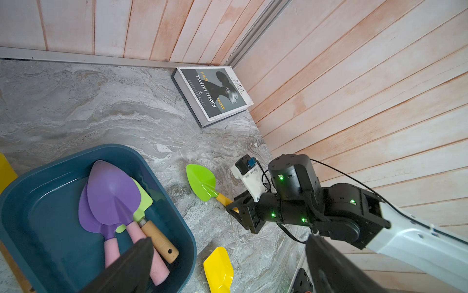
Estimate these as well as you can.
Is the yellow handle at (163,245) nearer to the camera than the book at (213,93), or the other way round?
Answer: the yellow handle
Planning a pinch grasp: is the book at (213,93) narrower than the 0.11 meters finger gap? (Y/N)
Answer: N
